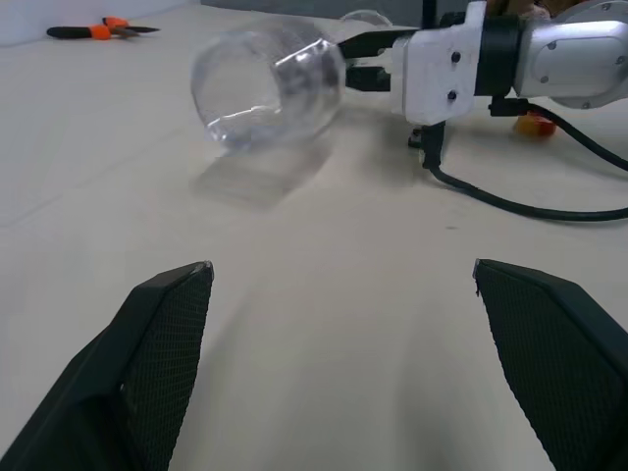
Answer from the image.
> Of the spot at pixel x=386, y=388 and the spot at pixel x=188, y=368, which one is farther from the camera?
spot at pixel x=386, y=388
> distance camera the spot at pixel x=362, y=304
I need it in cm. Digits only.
17.5
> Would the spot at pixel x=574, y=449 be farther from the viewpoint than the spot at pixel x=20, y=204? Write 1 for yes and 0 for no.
0
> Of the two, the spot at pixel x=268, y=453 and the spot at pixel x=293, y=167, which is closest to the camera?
spot at pixel x=268, y=453
